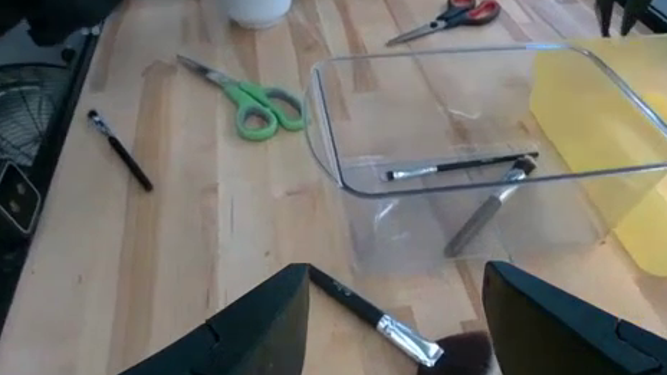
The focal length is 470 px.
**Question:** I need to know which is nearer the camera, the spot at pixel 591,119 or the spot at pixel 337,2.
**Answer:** The spot at pixel 591,119.

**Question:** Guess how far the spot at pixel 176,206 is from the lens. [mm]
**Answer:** 400 mm.

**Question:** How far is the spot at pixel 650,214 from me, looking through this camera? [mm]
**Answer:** 329 mm.

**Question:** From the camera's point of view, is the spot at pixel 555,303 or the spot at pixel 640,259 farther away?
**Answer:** The spot at pixel 640,259.

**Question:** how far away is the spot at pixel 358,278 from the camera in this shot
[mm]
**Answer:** 348 mm.

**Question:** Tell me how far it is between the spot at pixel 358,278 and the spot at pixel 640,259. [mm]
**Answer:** 220 mm.

